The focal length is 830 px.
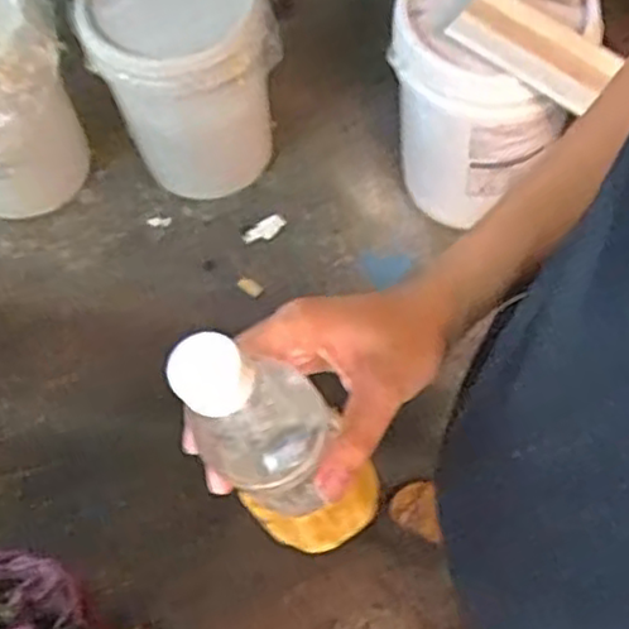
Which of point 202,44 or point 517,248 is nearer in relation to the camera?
point 517,248

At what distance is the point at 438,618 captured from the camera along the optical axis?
1.302 m

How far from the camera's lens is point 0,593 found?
1.096 meters

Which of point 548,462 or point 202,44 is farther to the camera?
point 202,44

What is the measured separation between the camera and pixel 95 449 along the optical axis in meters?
1.463

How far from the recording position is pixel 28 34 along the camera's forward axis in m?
1.402

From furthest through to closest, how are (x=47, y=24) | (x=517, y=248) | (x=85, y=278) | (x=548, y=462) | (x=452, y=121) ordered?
(x=85, y=278)
(x=47, y=24)
(x=452, y=121)
(x=517, y=248)
(x=548, y=462)

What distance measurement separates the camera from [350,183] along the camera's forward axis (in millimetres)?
1712

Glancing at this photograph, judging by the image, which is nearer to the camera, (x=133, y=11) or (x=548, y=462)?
(x=548, y=462)

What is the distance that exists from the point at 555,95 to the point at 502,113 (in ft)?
0.320

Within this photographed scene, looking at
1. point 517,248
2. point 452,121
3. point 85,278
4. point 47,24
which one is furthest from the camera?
point 85,278

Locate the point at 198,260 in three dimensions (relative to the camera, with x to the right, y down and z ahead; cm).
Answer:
(-22.0, -9.9, 164.8)

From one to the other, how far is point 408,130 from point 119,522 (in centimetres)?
84.6

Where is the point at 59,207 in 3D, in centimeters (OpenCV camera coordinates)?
(-47.7, -19.5, 164.6)

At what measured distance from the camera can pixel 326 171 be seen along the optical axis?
1.707 meters

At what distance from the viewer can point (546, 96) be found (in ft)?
4.296

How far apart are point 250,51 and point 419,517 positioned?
2.666 feet

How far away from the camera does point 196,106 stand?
56.41 inches

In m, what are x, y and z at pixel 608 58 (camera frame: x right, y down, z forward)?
(0.465, -0.399, 1.337)

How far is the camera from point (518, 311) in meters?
0.385

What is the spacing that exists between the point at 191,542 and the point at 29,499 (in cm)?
27.8

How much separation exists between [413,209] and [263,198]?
29.7 cm

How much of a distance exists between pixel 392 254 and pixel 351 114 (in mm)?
315
